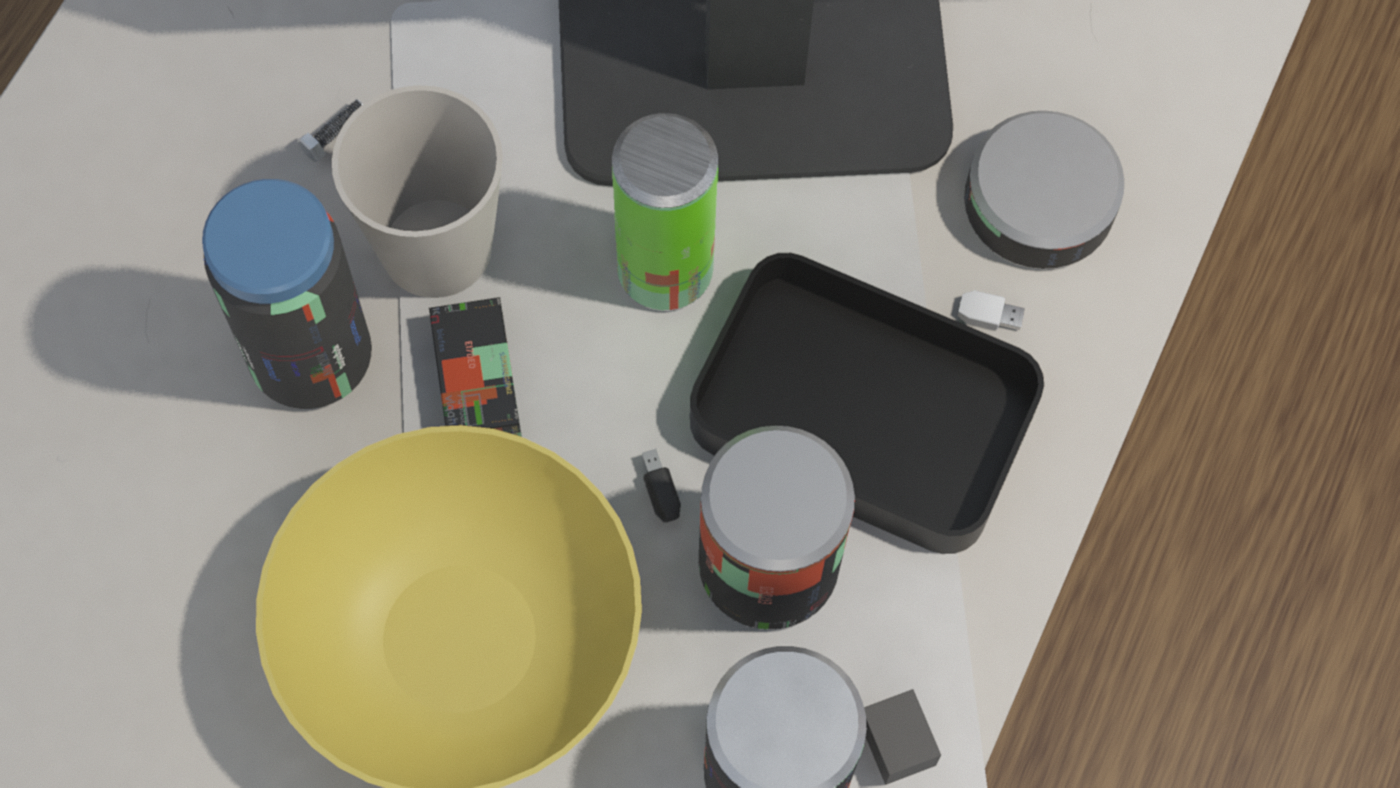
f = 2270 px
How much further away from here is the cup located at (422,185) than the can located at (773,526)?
about 0.17 meters
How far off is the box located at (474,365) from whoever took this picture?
about 1.21 meters
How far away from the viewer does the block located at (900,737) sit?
about 1.13 meters
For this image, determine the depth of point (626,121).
about 1.28 meters
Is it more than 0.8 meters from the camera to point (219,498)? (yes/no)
yes
